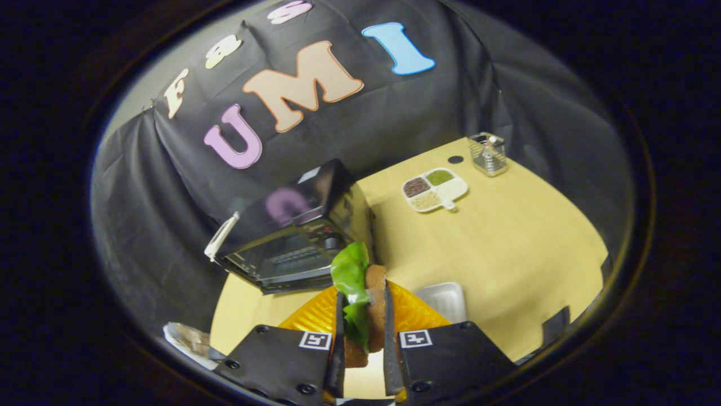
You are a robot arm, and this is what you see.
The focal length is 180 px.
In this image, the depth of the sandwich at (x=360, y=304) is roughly 0.100 m.
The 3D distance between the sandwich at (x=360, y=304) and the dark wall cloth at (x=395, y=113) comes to 0.665 m.
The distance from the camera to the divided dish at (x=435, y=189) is 0.441 m.
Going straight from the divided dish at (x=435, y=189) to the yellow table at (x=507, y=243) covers 0.237 m.
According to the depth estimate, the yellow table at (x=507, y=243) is 0.263 m from the camera.
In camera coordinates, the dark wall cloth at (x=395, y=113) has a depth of 0.565 m.
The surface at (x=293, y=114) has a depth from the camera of 0.547 m.
